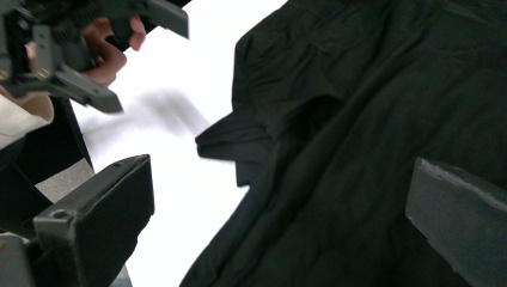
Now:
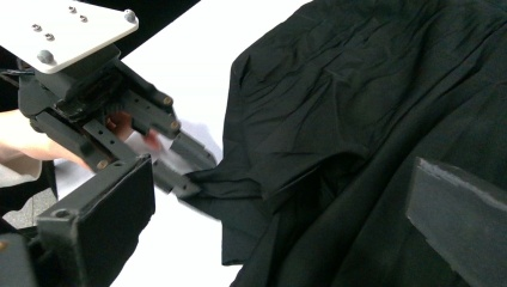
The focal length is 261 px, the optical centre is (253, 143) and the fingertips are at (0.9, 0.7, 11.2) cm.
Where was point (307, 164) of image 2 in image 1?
[299, 103]
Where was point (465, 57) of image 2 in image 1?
[413, 32]
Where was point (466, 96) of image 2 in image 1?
[414, 58]
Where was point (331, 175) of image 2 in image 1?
[317, 117]
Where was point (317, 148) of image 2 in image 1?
[305, 94]
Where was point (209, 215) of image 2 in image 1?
[224, 160]
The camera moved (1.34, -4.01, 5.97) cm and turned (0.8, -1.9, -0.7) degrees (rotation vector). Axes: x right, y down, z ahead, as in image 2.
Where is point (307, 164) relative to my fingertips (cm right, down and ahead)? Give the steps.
Match in image 1: (299, 103)
Lens distortion: small
Without the rotation = (299, 103) rotated by (-0.8, 1.9, 0.7) degrees = (308, 107)
Parallax in y = 107 − 164 = -57 px
Pixels from centre = 107 − 143 = -36 px
Depth = (focal length × move down − pixels from centre × move ahead) ÷ parallax = (261 × (-4.01) − (-36) × 5.97) ÷ (-57) = (-1046.61 − (-214.92)) ÷ (-57) = -831.69 ÷ (-57) = 14.6 cm
Right of the camera = (x − centre x) × depth ÷ focal length = (307 − 253) × 14.6 ÷ 261 = 3.0 cm
Down from the camera = (y − centre y) × depth ÷ focal length = (164 − 143) × 14.6 ÷ 261 = 1.2 cm
From the fingertips = (right, down, depth) − fingertips = (3.0, 1.2, 14.6) − (0.9, 0.7, 11.2) = (2.1, 0.5, 3.4) cm
Would closing now pinch that exact spot? no
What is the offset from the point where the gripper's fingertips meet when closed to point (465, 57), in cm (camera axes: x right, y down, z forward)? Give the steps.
Match in image 1: (413, 32)
Lens distortion: small
Without the rotation = (413, 32) rotated by (-0.8, 1.9, 0.7) degrees = (426, 36)
Parallax in x = 426 − 465 = -39 px
Pixels from centre = 426 − 253 = 173 px
Depth = (focal length × move right − pixels from centre × move ahead) ÷ parallax = (261 × 1.34 − 173 × 5.97) ÷ (-39) = (349.74 − 1032.81) ÷ (-39) = -683.07 ÷ (-39) = 17.5 cm
Right of the camera ≈ 14.4 cm
Down from the camera ≈ -5.8 cm
From the fingertips = (right, down, depth) − fingertips = (14.4, -5.8, 17.5) − (0.9, 0.7, 11.2) = (13.5, -6.5, 6.3) cm
Would closing now pinch that exact spot? no
